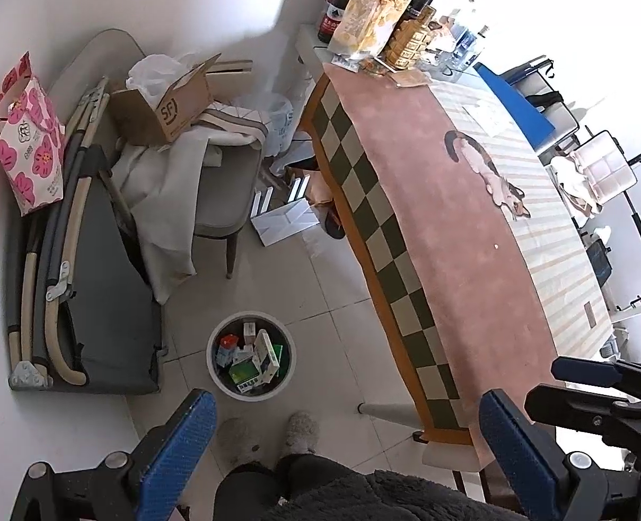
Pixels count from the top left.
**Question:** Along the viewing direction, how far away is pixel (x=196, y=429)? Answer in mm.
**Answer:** 95 mm

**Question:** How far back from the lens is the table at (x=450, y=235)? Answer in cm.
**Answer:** 60.0 cm

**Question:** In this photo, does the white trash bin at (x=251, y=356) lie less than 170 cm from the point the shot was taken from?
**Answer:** yep

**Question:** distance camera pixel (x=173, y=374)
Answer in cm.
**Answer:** 96.6 cm

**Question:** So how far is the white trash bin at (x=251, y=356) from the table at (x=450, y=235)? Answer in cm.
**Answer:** 60.7 cm

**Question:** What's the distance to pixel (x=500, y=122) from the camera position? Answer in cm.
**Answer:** 87.7 cm

